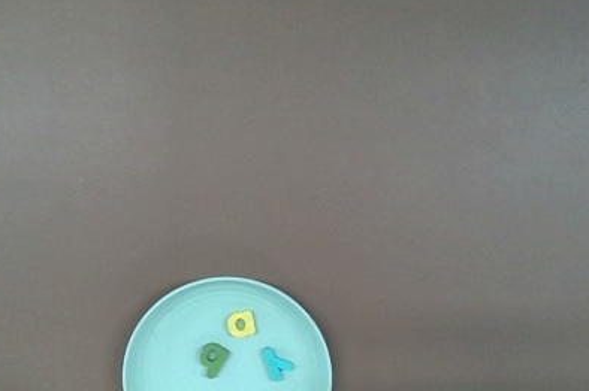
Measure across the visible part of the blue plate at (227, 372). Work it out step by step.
Actual span ≈ 19.8 cm
Edges: (123, 377), (331, 377)
Span in the image = 331 − 123 = 208 px
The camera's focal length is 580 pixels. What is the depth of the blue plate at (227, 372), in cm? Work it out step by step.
Distance = focal length × actual span ÷ span in the image = 580 × 19.8 ÷ 208 = 55.2 cm
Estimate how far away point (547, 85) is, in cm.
52.4
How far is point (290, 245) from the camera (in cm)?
55.2
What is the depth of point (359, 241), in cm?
54.9
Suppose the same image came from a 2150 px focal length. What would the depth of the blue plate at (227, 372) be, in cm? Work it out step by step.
Distance = focal length × actual span ÷ span in the image = 2150 × 19.8 ÷ 208 = 204.7 cm
